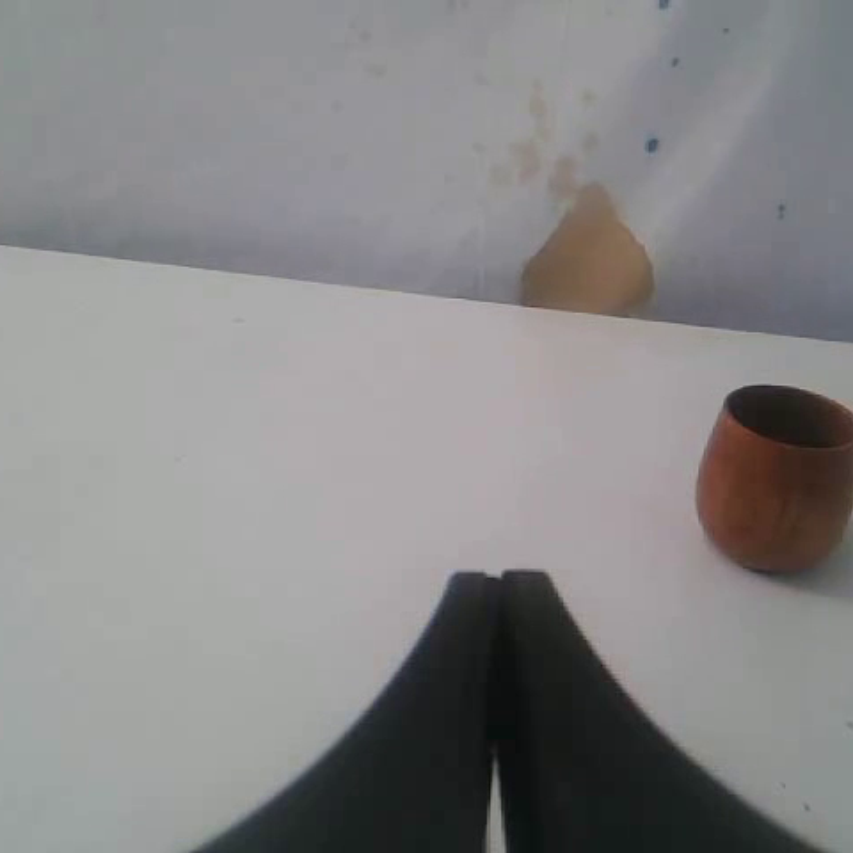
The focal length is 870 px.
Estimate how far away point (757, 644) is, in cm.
33.2
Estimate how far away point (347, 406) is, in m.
0.475
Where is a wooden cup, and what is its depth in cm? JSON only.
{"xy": [781, 482], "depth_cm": 33.6}
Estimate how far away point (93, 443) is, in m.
0.423
